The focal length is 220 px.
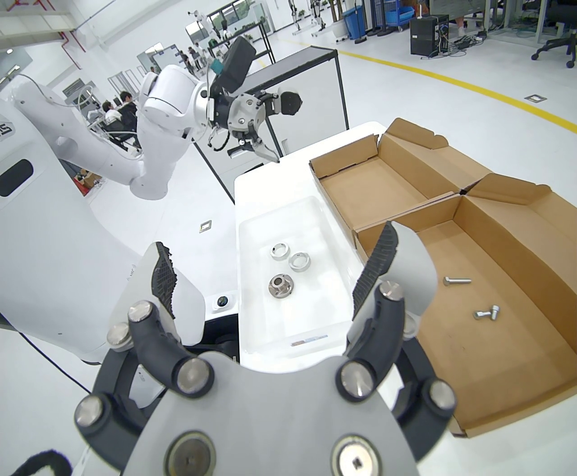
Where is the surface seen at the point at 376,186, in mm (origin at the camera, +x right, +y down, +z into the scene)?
(262, -114, 574)

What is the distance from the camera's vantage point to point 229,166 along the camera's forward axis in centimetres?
115.6

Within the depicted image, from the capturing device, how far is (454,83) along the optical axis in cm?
211.5

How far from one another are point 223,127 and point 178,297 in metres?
0.372

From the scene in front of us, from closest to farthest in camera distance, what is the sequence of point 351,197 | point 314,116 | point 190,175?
point 351,197 → point 314,116 → point 190,175

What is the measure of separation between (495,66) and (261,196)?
3.205 metres

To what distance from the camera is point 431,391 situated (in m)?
0.062

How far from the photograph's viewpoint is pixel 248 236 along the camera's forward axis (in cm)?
60.6

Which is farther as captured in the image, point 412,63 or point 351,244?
point 412,63

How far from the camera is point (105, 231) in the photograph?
1.347ft

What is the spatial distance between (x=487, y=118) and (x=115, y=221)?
14.207 feet

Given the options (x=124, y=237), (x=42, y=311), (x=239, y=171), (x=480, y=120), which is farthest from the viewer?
(x=124, y=237)

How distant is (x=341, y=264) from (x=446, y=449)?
12.20 inches

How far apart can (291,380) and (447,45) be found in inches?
170.74

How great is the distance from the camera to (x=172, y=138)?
42.1 cm

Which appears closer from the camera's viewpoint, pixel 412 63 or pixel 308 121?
pixel 308 121

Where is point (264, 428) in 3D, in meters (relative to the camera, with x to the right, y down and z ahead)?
(-0.003, 0.046, 0.048)

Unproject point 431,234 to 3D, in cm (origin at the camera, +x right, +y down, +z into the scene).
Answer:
(31.5, 1.1, 43.1)

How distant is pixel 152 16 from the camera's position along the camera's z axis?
4.614 meters

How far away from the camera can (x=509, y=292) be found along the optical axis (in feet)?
1.026

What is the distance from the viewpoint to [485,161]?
53.74 inches

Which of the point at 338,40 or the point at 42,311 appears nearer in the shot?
the point at 42,311

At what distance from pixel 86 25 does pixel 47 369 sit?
7015 millimetres
